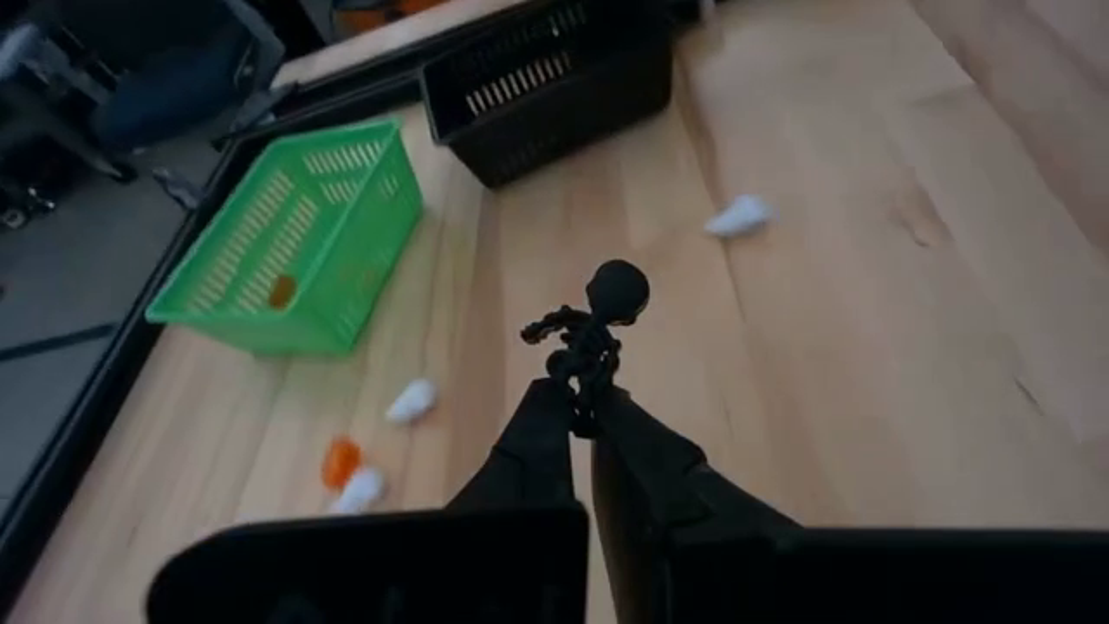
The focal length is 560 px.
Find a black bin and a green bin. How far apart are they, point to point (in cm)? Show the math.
Black bin: at (498, 85), depth ~ 40.6 cm
Green bin: at (279, 278), depth ~ 36.8 cm
Difference across the image ~ 19.9 cm
Depth difference = 40.6 - 36.8 = 3.8 cm
Distance = sqrt(difference across the image**2 + depth difference**2) = sqrt(19.9**2 + 3.8**2) = 20.3 cm
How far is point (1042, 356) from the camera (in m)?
0.198
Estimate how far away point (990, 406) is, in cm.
19.4
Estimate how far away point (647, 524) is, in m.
0.069
